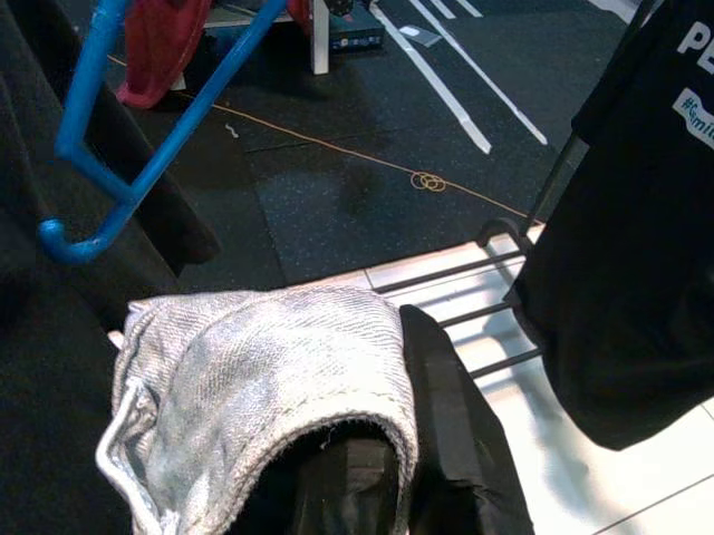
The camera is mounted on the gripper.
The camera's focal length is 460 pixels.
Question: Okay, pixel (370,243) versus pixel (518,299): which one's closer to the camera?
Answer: pixel (518,299)

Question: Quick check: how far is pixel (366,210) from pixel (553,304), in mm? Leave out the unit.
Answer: 498

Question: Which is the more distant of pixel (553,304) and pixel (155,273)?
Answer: pixel (553,304)

